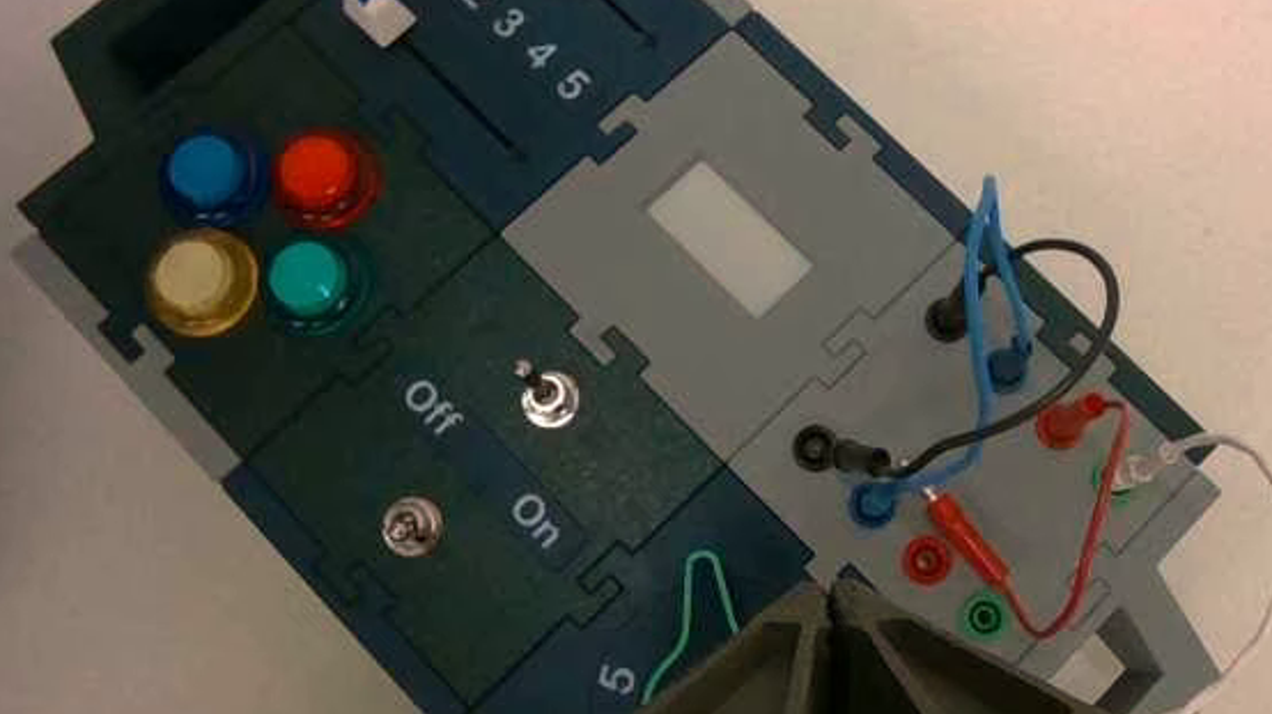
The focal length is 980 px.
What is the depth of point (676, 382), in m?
0.286
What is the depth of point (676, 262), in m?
0.293
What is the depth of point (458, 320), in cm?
28.8
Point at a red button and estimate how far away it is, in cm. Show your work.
Position in the image: (324, 171)
Endpoints: (328, 132), (328, 228)
Size in the image = 228 − 132 = 96 px
Real size ≈ 2.8 cm
Distance from the camera = focal length × real size / size in the image = 980 × 2.8 / 96 = 28.6 cm
